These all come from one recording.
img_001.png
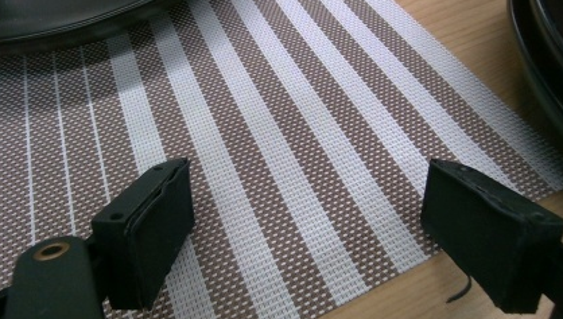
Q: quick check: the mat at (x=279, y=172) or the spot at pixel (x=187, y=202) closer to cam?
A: The spot at pixel (x=187, y=202).
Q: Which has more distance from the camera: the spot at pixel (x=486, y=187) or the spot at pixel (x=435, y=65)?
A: The spot at pixel (x=435, y=65).
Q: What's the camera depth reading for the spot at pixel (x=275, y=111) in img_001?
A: About 124 millimetres.
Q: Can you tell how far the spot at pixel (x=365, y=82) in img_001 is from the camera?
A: About 132 millimetres.
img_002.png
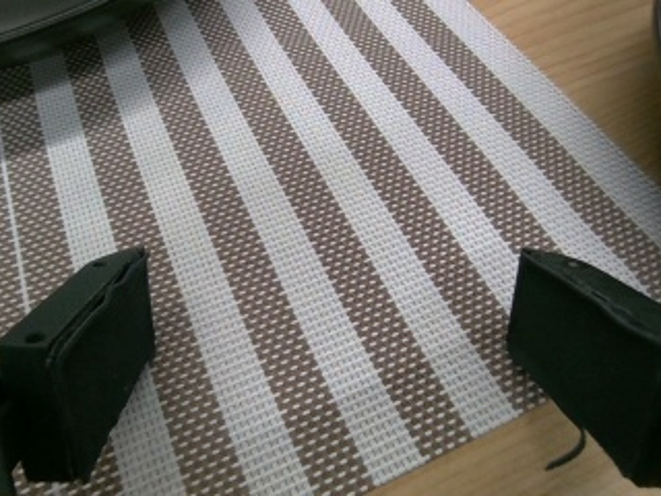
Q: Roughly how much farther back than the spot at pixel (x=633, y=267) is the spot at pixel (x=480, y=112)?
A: About 22 millimetres.
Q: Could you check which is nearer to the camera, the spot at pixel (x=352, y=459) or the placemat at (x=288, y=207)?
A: The spot at pixel (x=352, y=459).
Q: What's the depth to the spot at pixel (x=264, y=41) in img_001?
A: About 145 millimetres.
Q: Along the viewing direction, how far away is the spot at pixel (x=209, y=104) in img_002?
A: About 134 millimetres.
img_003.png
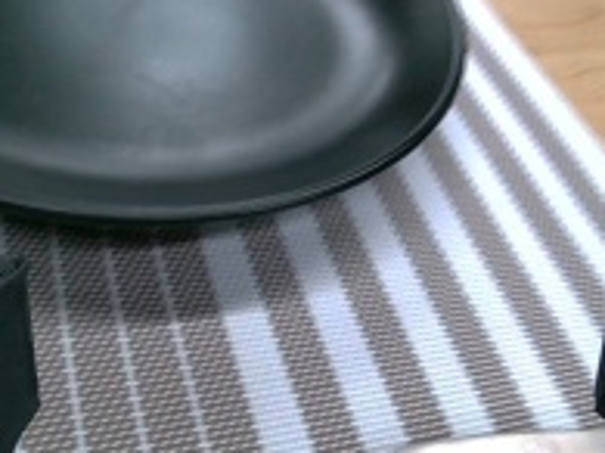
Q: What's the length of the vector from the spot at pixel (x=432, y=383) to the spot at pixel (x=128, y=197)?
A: About 87 millimetres.
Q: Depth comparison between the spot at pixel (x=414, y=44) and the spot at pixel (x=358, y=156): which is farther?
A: The spot at pixel (x=414, y=44).
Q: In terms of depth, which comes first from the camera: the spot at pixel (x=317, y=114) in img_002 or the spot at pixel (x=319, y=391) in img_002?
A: The spot at pixel (x=319, y=391) in img_002.
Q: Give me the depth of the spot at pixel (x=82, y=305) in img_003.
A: About 158 millimetres.
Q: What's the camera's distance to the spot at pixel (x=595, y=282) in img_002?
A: About 76 millimetres.
